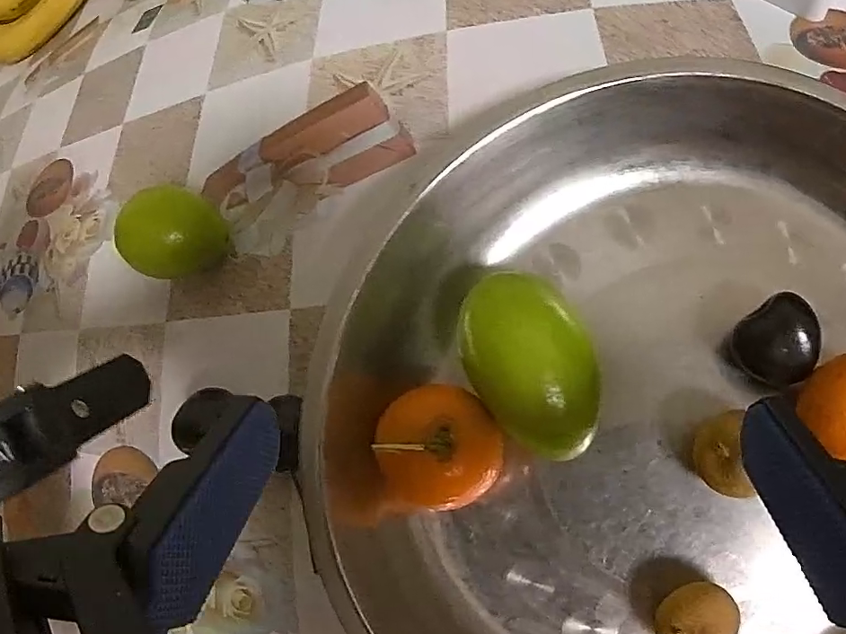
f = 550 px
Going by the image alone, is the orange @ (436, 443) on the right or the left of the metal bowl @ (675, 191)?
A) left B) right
A
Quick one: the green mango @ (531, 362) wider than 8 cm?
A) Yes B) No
B
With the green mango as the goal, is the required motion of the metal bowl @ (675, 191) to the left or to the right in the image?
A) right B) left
B
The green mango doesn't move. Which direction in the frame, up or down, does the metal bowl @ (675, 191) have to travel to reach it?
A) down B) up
A
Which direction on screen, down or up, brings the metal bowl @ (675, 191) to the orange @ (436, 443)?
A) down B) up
A
